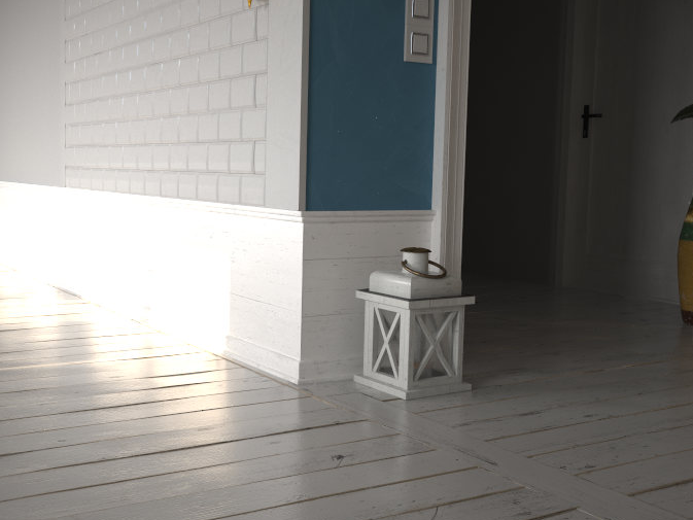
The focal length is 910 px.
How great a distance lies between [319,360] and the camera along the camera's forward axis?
10.4 ft

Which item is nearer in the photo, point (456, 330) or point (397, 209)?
point (456, 330)

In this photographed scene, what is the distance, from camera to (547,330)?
437 centimetres

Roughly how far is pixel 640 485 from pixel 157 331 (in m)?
2.38

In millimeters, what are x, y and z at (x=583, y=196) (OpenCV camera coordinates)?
(1514, -411, 5949)

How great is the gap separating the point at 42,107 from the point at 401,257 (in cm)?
326

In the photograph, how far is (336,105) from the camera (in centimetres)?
312

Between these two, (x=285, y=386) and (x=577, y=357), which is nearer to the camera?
(x=285, y=386)

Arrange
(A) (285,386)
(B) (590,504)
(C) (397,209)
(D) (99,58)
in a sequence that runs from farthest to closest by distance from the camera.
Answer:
1. (D) (99,58)
2. (C) (397,209)
3. (A) (285,386)
4. (B) (590,504)

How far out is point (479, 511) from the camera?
203 cm

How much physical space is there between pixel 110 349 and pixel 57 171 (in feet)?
7.17

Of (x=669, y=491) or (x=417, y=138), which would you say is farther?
(x=417, y=138)

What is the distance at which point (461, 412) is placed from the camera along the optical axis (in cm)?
285

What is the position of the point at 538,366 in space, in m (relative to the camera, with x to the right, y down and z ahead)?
(0.73, 0.41, 3.56)

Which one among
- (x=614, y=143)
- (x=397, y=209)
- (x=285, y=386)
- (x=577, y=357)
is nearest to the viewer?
(x=285, y=386)

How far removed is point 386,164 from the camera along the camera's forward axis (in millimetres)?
3266

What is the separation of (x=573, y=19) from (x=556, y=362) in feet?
9.93

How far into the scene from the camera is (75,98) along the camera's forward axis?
499cm

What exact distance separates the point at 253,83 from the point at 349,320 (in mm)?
926

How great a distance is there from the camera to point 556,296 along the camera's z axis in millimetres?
5578

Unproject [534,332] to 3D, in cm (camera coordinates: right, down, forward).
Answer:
(87, 33, 430)

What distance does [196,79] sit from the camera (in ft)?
12.1

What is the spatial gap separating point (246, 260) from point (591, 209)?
317cm
